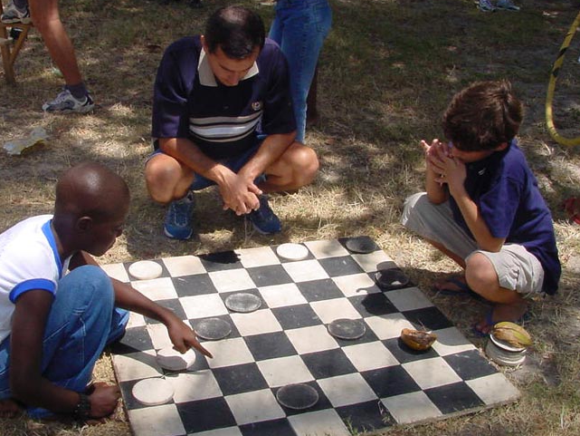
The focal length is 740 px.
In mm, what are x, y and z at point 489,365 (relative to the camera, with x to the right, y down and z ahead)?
(719, 531, 2690)

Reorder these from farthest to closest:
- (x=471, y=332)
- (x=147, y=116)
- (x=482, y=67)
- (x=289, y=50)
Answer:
(x=482, y=67) > (x=147, y=116) > (x=289, y=50) > (x=471, y=332)

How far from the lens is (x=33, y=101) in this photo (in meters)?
4.72

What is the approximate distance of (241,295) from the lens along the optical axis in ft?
9.79

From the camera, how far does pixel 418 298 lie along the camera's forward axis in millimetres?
3070

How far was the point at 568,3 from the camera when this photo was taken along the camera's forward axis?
8365 mm

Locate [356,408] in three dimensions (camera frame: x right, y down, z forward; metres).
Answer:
(0.22, 0.62, 2.43)

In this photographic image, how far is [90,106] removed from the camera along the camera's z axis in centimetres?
464

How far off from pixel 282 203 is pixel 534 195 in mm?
1353

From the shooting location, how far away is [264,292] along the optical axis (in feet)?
9.97

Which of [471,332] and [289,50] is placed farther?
[289,50]

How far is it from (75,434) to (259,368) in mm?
655

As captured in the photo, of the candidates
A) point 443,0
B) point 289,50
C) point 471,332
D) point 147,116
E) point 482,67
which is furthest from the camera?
point 443,0

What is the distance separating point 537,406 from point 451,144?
3.34ft

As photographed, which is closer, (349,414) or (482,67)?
(349,414)

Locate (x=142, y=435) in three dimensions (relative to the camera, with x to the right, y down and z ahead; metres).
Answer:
(-0.45, 0.66, 2.24)

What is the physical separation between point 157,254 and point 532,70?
3.87m

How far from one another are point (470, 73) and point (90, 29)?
3.08 meters

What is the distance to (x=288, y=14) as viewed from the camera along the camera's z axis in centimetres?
384

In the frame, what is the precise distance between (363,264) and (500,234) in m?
0.73

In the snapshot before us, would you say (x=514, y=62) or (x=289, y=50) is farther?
(x=514, y=62)

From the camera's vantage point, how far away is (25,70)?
5.18m

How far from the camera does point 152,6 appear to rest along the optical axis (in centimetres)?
677
